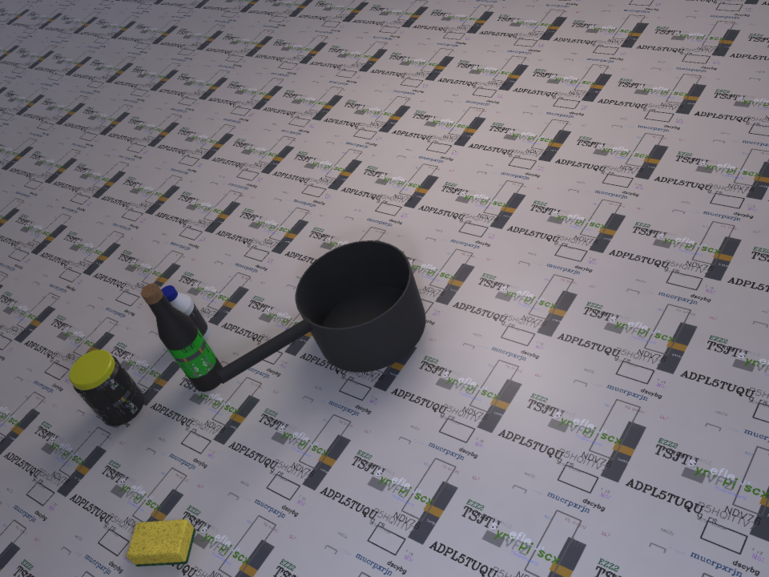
The distance between the lens and the jar located at (106, 387) is 1.4 metres.
Straight-line distance, point (264, 344) to the sponge located at (161, 542): 0.3 metres.
When the pot located at (350, 301) and the sponge located at (161, 542) are compared by distance to the camera, the closer is the sponge.
